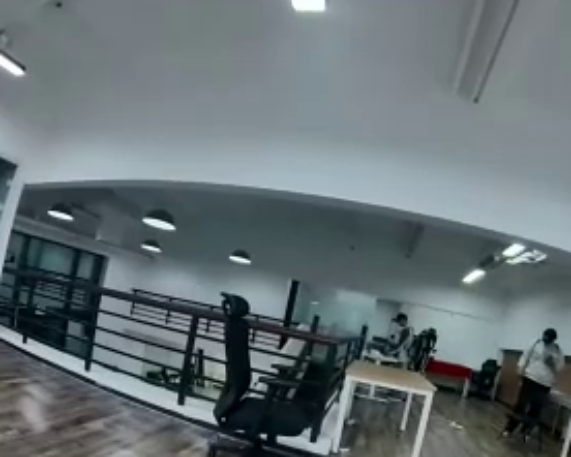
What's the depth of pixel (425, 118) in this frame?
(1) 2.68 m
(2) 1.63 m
(1) 2.68 m
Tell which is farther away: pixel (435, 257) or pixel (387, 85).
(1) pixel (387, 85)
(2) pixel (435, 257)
(2) pixel (435, 257)
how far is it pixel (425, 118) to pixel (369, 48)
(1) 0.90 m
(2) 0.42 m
(1) 0.90 m
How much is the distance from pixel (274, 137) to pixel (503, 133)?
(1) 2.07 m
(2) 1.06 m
(1) 2.07 m
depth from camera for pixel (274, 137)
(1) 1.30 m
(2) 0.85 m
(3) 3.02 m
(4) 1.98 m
(3) 3.02 m
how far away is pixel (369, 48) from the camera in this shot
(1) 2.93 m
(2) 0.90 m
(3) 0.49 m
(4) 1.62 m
(1) 2.93 m
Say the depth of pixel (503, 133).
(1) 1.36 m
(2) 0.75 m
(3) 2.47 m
(3) 2.47 m
